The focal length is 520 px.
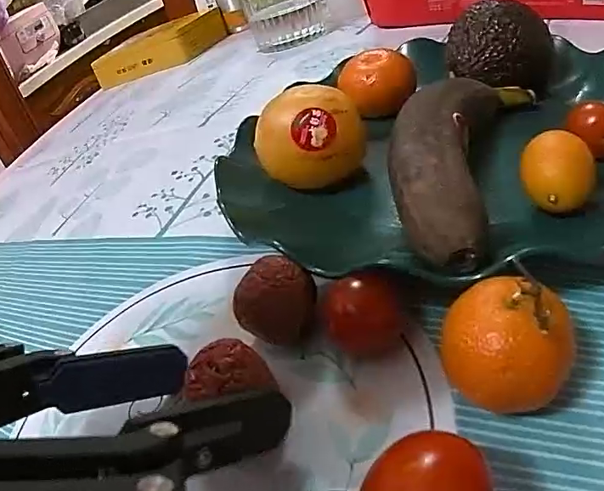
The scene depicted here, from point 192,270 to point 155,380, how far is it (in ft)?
0.271

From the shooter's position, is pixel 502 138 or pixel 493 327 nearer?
pixel 493 327

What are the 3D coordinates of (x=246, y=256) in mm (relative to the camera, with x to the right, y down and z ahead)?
(-26, 5, 246)

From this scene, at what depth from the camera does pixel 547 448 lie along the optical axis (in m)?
0.126

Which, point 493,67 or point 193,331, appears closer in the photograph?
point 193,331

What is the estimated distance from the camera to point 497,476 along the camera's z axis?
125mm

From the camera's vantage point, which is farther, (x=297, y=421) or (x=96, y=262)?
(x=96, y=262)

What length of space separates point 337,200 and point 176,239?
0.310 feet

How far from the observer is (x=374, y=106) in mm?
294

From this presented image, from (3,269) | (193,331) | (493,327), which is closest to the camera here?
(493,327)

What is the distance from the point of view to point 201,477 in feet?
0.522

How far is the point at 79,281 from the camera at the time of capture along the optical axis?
0.293m

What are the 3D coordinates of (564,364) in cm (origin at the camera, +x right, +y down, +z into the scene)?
(7.0, 3.0, 12.3)

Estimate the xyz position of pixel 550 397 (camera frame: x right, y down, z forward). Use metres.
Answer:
(0.067, 0.040, 0.125)

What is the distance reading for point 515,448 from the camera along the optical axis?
0.425 ft

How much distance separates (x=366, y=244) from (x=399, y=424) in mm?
78

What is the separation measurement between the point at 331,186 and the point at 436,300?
0.314ft

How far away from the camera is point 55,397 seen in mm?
153

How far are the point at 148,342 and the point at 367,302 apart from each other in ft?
0.365

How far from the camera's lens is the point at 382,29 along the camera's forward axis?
0.492 meters

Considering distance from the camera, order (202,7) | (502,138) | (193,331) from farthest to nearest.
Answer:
(202,7)
(502,138)
(193,331)

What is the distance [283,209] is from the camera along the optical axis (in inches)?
9.57

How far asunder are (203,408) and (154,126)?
0.383m
